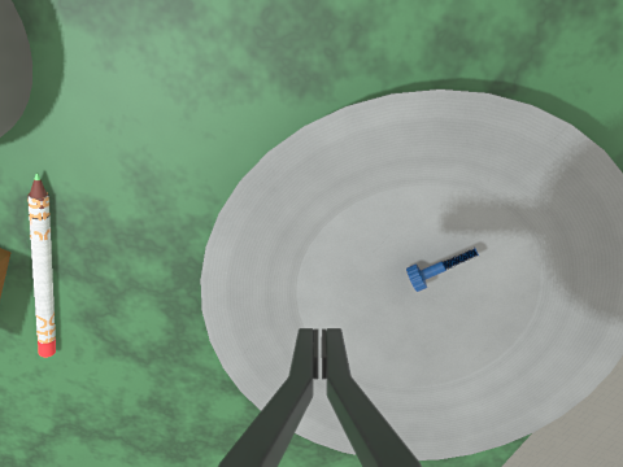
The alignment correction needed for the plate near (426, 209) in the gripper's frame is 6 cm right and 1 cm up.
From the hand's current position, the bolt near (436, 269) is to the right.
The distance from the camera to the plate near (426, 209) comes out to 26 cm.
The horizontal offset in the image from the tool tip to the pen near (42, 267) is 15 cm left.
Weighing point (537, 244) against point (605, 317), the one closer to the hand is point (537, 244).
